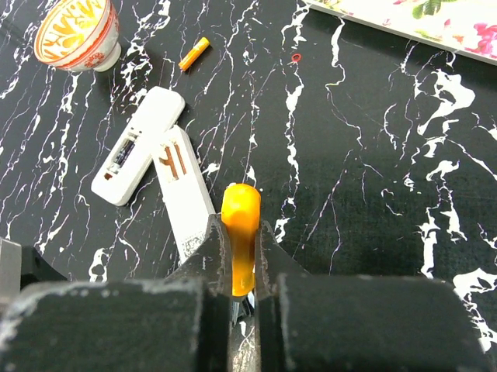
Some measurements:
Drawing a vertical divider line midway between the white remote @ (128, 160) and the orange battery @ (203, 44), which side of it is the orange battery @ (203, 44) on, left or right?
Right
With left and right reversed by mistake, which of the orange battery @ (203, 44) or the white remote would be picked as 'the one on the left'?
The orange battery
